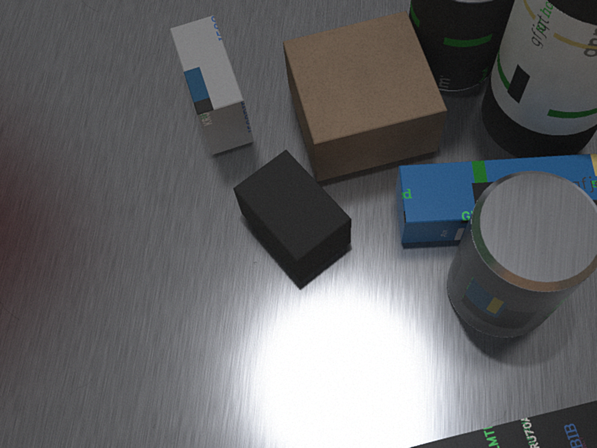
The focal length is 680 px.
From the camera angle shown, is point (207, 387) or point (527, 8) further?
point (207, 387)

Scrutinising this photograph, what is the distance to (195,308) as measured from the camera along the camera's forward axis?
0.489 meters

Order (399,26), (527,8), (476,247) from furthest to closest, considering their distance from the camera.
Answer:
(399,26), (527,8), (476,247)

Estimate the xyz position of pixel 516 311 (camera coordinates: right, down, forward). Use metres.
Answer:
(0.130, 0.053, 0.407)

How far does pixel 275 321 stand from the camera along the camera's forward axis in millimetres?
481

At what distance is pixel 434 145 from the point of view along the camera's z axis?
51.7 cm

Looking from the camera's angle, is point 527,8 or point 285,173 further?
point 285,173

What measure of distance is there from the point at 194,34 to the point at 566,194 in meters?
0.292

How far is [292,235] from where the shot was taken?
0.459 meters

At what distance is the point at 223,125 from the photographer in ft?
1.664

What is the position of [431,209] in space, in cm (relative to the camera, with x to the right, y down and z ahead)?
(9.2, -1.0, 46.7)

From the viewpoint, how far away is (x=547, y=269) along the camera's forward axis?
0.370 metres

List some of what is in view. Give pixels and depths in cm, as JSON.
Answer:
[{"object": "box", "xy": [212, 84], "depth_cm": 49.4}, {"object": "can", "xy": [523, 252], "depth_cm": 37.4}]

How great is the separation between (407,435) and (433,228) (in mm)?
141

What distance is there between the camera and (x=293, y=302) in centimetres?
48.6

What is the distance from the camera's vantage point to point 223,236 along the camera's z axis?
1.674 feet

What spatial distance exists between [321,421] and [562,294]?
17.7cm

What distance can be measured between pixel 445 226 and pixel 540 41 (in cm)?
13.5
